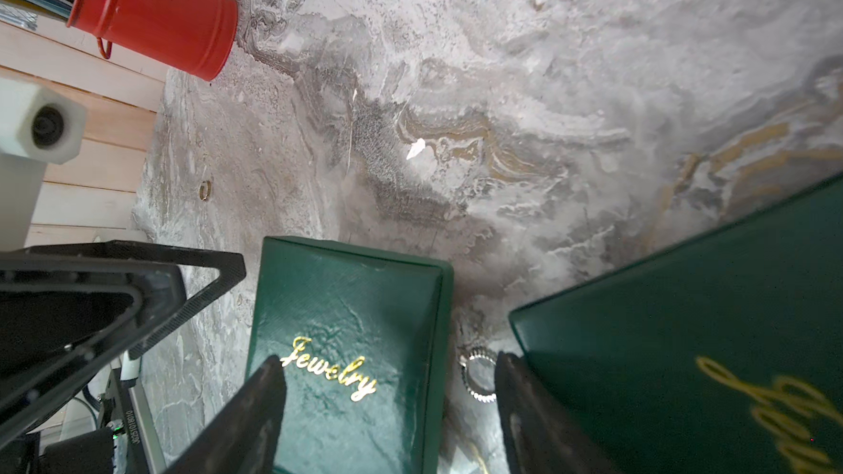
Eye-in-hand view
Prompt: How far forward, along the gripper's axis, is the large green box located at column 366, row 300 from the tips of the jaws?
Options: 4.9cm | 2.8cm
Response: 2.8cm

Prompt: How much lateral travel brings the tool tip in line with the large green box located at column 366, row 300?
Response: left by 1.1cm

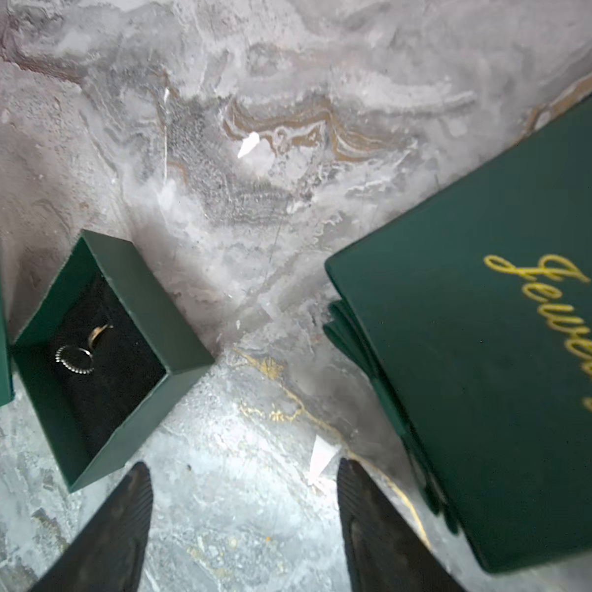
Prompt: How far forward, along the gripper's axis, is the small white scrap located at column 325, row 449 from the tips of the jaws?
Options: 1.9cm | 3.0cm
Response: 3.0cm

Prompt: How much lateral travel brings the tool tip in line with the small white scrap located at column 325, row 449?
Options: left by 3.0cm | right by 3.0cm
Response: right by 3.0cm

